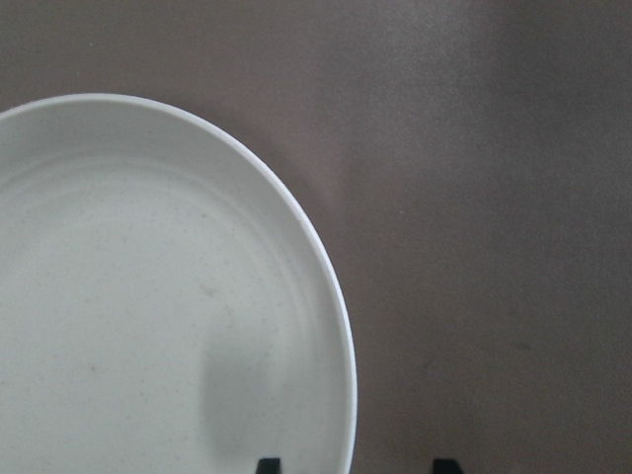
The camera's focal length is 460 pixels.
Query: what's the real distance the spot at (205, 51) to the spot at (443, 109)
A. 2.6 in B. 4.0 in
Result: B
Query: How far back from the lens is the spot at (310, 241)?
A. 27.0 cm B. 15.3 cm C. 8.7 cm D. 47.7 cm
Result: B
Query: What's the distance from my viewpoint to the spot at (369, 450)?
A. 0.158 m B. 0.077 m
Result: A
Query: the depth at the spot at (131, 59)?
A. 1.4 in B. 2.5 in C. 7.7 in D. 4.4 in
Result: C
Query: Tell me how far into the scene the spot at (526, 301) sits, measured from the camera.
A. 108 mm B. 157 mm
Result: B
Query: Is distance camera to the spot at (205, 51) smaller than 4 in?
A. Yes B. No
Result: B
